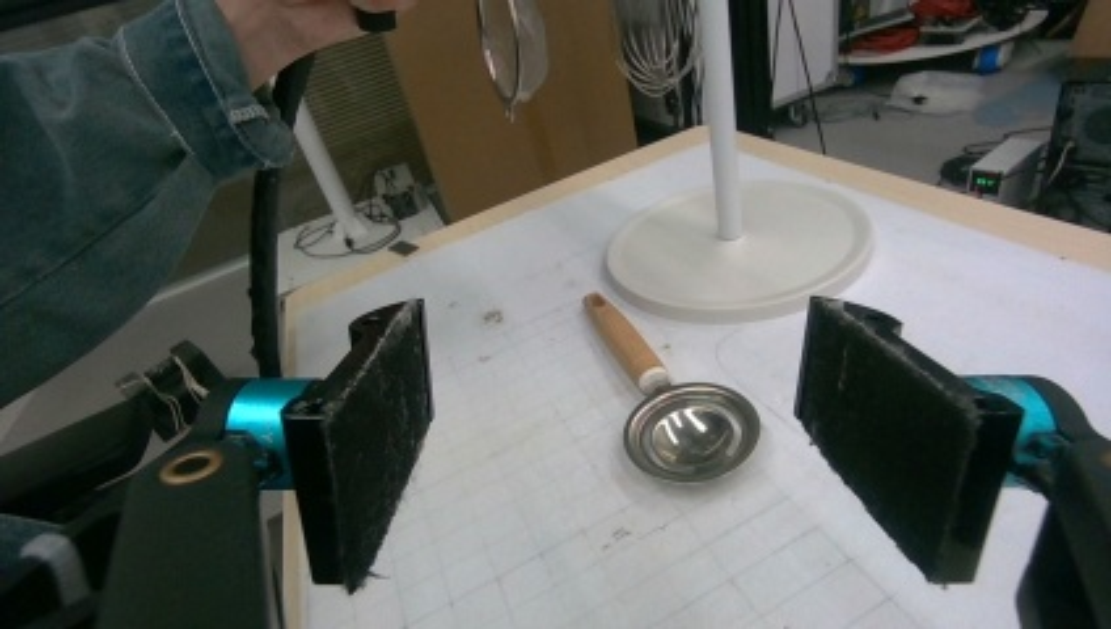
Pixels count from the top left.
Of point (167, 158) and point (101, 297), point (101, 297) is lower.
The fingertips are 180mm off the table.
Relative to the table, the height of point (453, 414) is 0mm.
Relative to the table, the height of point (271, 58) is 230mm.
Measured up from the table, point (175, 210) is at 166mm.
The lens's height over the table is 248mm.
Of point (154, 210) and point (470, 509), point (470, 509) is lower.
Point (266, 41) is 240mm above the table.
